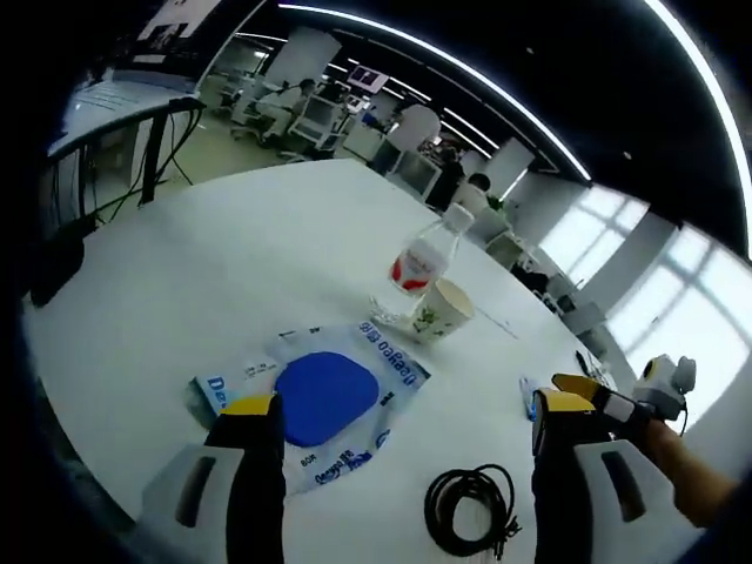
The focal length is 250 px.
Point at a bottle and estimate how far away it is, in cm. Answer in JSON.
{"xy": [427, 257], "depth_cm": 27.2}
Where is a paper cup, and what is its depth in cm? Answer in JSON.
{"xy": [444, 308], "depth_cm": 30.4}
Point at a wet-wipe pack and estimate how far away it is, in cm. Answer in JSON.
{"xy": [343, 378], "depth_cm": 21.7}
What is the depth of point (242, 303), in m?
0.217
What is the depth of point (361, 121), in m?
4.381
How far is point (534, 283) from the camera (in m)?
2.443
